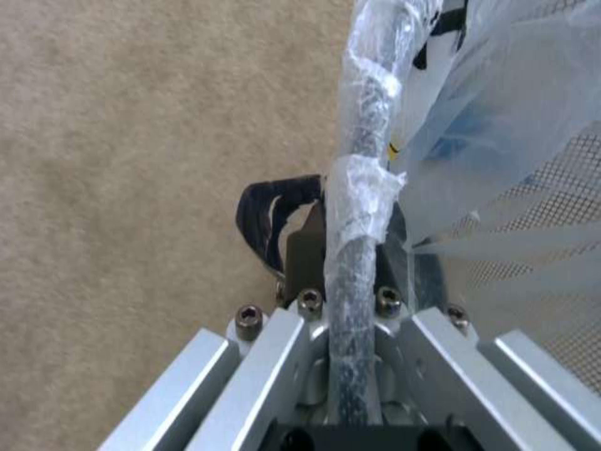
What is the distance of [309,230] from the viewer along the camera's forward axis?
0.435ft

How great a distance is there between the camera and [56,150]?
339mm

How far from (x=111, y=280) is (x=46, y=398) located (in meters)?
0.101

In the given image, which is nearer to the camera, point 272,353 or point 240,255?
point 272,353

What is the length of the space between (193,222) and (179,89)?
13.2 cm

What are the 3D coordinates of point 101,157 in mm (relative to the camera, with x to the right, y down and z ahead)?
(-229, -61, 347)

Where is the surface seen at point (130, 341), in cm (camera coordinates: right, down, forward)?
(-18.0, 9.0, 32.1)

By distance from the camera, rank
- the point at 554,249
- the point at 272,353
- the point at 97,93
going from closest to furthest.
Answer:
the point at 272,353 < the point at 554,249 < the point at 97,93

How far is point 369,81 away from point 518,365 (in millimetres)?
71

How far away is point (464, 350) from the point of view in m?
0.076

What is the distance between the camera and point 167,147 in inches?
14.50

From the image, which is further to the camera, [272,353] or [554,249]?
[554,249]

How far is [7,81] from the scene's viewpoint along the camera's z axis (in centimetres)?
34.6

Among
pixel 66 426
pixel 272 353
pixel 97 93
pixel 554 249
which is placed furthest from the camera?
pixel 97 93

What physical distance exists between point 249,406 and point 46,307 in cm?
35.3

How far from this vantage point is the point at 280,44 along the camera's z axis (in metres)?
0.440

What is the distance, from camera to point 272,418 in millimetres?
73

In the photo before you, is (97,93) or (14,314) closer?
(14,314)

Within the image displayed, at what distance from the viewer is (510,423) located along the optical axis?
0.059m

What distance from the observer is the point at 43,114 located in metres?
0.344

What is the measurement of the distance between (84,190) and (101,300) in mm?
96

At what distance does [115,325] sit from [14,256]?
0.117 metres

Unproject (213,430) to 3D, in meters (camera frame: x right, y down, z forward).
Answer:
(-0.018, 0.031, 0.062)
